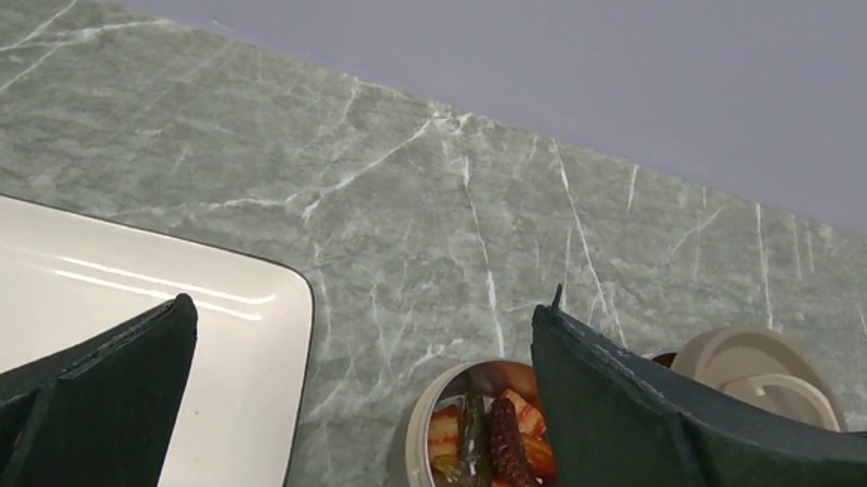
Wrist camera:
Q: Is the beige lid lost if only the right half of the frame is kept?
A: No
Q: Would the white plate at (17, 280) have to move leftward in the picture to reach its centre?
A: No
